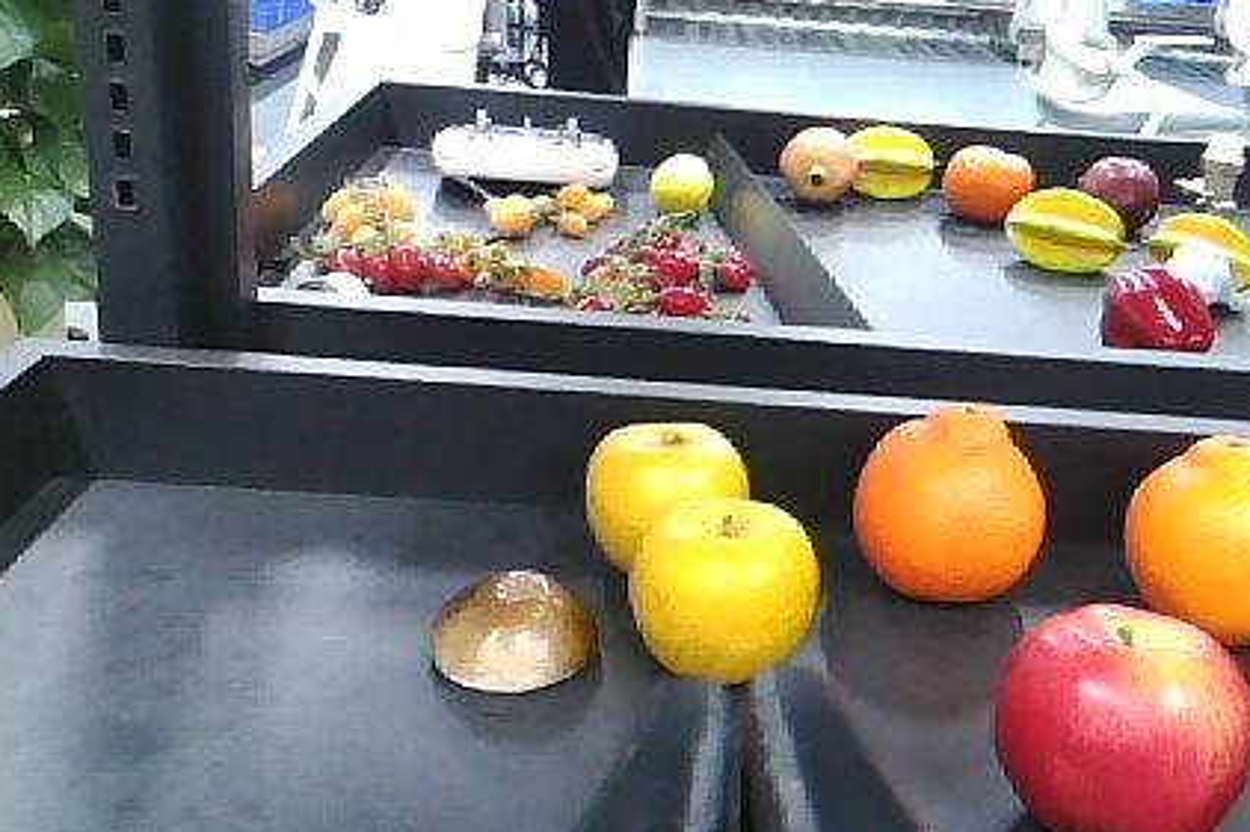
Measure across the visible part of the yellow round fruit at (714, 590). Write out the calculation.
Real size ≈ 8.3 cm
Edges: (629, 590), (819, 590)
Size in the image = 819 - 629 = 190 px
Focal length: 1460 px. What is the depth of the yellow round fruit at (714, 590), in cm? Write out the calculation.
Distance = focal length * real size / size in the image = 1460 * 8.3 / 190 = 63.8 cm
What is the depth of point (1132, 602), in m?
0.760
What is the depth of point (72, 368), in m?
0.753
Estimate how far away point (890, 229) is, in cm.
142.6
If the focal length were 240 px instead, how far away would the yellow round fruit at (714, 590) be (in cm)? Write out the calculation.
Distance = focal length * real size / size in the image = 240 * 8.3 / 190 = 10.5 cm
